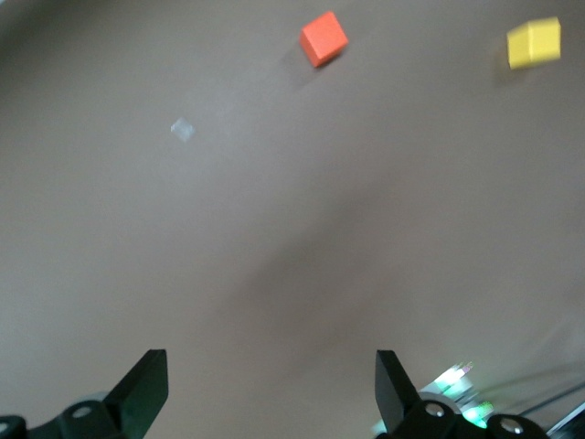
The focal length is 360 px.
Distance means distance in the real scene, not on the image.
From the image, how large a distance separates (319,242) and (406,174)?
0.617 feet

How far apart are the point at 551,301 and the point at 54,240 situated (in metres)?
0.90

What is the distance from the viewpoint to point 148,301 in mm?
591

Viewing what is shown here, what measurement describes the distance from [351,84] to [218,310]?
43.4cm

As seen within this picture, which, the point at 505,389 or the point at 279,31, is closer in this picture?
the point at 279,31

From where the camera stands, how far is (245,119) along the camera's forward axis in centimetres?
55.5

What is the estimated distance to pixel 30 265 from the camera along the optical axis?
55.8cm

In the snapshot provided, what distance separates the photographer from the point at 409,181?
0.60m

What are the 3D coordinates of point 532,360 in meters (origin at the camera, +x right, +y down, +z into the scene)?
(0.475, 0.275, 0.703)

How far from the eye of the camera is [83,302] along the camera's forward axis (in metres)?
0.58

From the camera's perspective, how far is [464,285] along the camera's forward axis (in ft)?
2.15

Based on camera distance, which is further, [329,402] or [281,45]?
[329,402]

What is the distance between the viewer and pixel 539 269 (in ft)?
2.19

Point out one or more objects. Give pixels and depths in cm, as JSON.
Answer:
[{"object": "orange cube", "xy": [324, 38], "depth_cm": 51.1}, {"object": "yellow cube", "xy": [535, 44], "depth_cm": 54.2}]

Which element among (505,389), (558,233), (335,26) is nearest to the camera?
(335,26)

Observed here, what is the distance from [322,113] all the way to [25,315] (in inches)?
22.94

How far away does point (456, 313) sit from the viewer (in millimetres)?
663

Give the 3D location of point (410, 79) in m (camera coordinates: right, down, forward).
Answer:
(0.188, -0.235, 0.573)
